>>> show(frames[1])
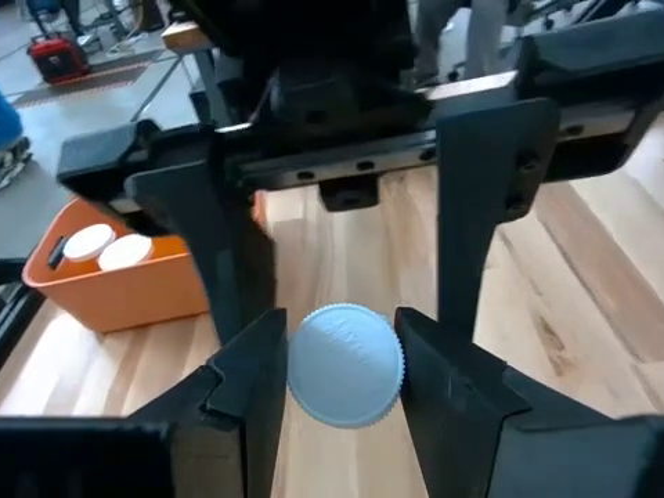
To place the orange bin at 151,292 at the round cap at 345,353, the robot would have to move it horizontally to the right in the image.
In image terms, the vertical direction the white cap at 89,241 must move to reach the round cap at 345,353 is down.
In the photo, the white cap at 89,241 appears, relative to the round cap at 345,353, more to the left.
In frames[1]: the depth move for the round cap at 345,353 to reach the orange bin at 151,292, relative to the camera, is farther
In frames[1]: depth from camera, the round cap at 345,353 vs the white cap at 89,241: closer
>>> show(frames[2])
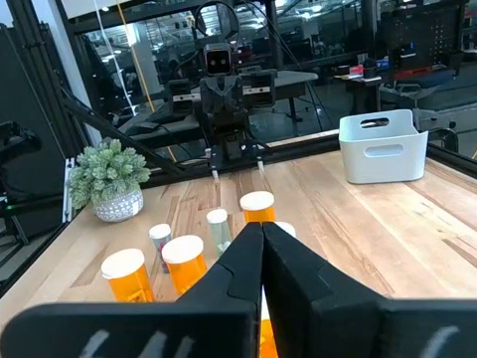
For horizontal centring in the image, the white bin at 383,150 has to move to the left.
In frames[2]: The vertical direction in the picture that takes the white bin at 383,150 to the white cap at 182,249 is down.
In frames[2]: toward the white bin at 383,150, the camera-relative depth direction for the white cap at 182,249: farther
